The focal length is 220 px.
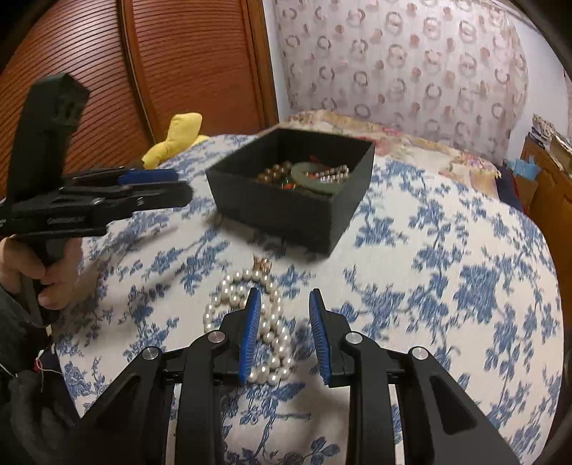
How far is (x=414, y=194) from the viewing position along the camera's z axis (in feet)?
0.748

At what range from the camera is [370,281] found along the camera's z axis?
0.520ft

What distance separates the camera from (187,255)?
0.652 ft

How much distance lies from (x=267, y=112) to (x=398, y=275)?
1.454m

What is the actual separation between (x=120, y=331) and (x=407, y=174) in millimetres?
378

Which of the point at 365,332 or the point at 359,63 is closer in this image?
the point at 365,332

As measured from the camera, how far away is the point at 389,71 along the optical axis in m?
1.277

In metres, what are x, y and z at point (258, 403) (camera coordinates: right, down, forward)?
(-0.016, 0.098, 0.107)

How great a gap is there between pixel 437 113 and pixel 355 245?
1.970 m

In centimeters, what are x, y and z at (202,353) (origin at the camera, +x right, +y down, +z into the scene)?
(-2.9, 3.8, 6.5)

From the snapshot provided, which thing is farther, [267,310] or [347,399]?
[267,310]

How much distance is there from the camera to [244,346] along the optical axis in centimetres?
7.4

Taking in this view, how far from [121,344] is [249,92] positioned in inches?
52.24

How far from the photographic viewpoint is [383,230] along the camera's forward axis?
0.634 feet

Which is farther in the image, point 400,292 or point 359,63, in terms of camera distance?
point 359,63

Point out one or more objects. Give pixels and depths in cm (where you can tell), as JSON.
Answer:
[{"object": "white pearl necklace", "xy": [265, 327]}, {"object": "pale green bangle", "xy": [311, 175]}, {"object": "blue-flowered bedspread", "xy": [446, 286], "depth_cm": 14.3}, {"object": "black box", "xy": [286, 211], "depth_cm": 16.8}]

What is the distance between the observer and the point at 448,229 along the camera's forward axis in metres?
0.184

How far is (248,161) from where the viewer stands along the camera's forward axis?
238 mm
